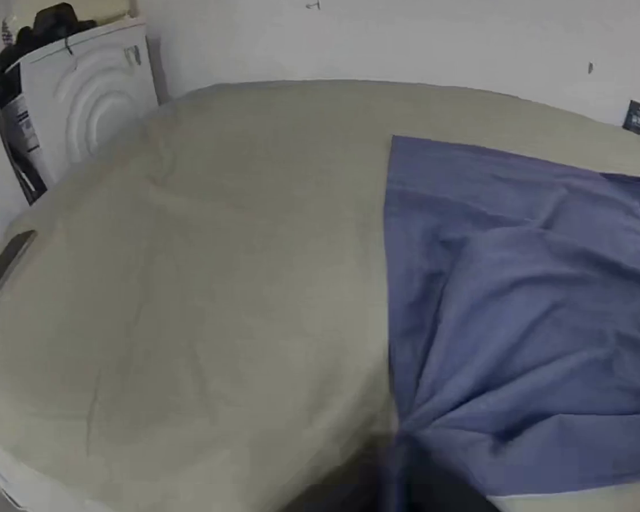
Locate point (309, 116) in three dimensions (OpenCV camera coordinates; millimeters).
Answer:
(-31, -279, 622)

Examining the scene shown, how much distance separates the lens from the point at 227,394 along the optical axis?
0.196 meters

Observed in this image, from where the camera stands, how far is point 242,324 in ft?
0.788

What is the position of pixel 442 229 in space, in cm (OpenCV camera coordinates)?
(11.6, -2.8, 29.5)

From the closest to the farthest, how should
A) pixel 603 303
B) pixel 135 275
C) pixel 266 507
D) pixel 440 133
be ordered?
pixel 266 507 < pixel 603 303 < pixel 135 275 < pixel 440 133

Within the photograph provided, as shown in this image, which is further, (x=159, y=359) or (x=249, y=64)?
(x=249, y=64)

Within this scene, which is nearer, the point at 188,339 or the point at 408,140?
the point at 188,339

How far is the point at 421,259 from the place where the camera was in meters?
0.268

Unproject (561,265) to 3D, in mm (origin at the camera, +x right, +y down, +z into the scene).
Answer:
(212, 2, 233)

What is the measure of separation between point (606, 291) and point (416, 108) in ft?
1.931

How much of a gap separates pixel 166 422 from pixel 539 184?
468 millimetres

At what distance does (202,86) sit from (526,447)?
4.690 feet

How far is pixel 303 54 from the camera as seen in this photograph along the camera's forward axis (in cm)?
103.4

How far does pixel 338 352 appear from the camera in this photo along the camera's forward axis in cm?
21.2

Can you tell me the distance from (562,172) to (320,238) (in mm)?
383

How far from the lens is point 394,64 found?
993 mm

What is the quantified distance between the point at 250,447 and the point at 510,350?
0.180m

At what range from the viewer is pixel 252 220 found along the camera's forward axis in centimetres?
34.3

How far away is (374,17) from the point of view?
2.965ft

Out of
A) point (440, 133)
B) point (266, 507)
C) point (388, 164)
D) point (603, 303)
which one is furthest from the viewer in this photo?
point (440, 133)

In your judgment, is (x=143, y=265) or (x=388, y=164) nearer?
(x=143, y=265)

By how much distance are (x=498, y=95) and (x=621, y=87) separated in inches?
21.51

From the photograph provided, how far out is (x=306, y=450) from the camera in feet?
0.538
